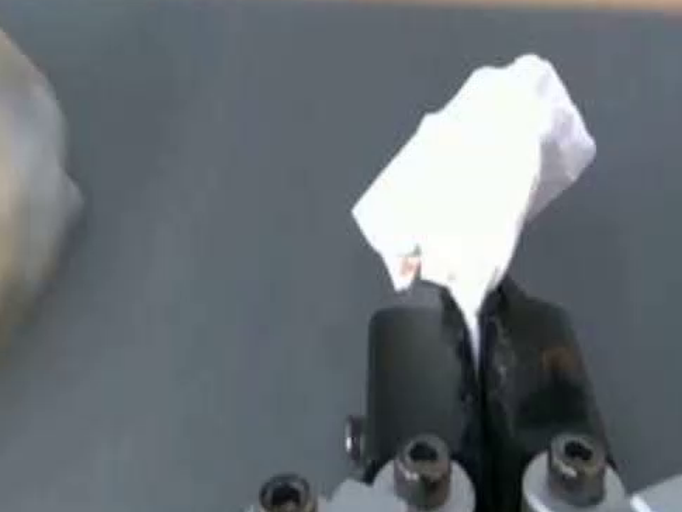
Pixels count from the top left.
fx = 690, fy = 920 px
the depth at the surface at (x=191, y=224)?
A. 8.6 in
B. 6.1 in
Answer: B. 6.1 in
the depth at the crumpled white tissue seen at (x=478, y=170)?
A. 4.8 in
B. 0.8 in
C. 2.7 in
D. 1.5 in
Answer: A. 4.8 in
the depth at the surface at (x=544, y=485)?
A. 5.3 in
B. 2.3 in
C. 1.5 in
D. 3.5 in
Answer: D. 3.5 in
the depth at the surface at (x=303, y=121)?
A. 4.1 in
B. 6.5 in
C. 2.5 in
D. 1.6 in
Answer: B. 6.5 in
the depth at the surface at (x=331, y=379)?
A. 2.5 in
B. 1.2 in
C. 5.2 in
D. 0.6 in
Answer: C. 5.2 in
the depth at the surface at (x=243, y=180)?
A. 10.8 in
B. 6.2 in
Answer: B. 6.2 in
